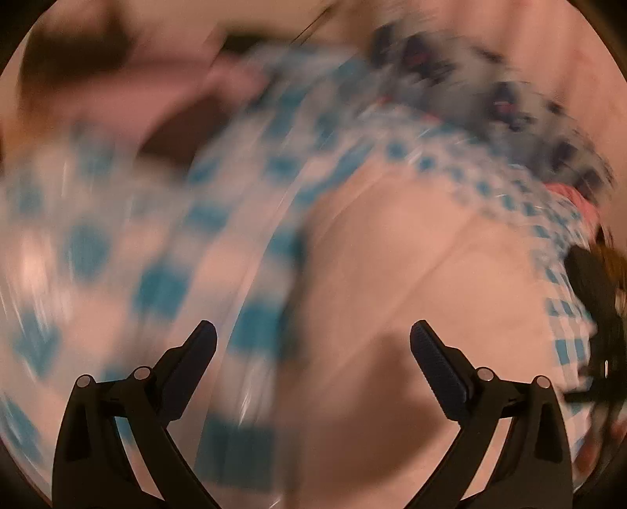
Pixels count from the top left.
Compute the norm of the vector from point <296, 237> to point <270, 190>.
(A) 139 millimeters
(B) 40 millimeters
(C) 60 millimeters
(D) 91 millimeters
D
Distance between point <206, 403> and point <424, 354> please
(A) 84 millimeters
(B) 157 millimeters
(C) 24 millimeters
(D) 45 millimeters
B
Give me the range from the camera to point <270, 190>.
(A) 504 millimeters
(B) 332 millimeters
B
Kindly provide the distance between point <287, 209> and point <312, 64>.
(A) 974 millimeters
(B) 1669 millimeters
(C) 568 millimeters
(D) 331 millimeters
D
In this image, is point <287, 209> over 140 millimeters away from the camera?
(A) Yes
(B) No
A
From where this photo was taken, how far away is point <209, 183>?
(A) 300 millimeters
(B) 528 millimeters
A
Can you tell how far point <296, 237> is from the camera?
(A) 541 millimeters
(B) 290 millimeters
B
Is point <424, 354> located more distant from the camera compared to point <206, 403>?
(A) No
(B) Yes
A
